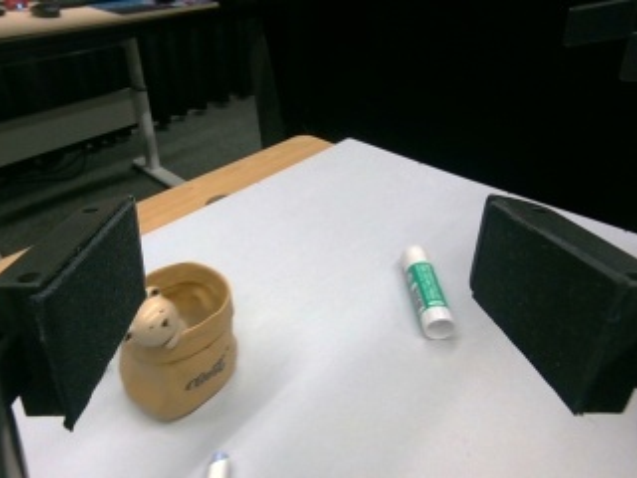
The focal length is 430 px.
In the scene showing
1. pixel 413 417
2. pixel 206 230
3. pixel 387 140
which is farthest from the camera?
pixel 387 140

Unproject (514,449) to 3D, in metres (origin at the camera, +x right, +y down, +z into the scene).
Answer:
(0.126, 0.136, 0.290)

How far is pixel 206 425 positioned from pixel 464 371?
196 mm

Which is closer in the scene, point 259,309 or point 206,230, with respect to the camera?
point 259,309

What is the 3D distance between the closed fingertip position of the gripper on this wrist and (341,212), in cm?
41.2

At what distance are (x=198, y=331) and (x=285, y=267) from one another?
7.01 inches

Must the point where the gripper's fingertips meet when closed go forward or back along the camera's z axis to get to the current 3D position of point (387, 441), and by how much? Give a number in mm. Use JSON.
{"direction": "forward", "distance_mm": 178}

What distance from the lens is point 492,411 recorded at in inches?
12.30

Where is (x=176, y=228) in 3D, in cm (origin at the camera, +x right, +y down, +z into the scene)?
(-16.1, -1.3, 47.8)

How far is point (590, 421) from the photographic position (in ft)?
1.015

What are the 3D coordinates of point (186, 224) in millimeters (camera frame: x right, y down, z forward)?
(-152, -17, 487)

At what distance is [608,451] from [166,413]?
0.940 ft

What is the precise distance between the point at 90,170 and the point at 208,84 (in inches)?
36.65

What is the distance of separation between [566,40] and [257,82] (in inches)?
55.38

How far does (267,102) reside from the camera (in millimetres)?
1596

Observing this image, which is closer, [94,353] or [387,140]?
[94,353]

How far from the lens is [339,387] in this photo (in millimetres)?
322

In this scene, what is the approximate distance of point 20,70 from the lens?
172.9cm

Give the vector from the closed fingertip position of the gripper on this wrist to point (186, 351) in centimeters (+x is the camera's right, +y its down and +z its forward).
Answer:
(-8.1, 6.7, 14.8)

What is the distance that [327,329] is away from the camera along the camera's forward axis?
1.205 feet

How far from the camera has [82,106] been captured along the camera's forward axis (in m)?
1.637

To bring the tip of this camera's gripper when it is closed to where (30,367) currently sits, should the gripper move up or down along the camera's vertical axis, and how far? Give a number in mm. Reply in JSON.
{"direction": "down", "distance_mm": 19}

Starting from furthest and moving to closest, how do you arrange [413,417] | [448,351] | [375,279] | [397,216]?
[397,216]
[375,279]
[448,351]
[413,417]

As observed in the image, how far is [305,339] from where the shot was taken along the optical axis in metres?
0.358

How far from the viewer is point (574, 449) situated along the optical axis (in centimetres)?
29.2

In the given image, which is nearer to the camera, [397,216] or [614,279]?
[614,279]

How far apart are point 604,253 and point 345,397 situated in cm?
25.9
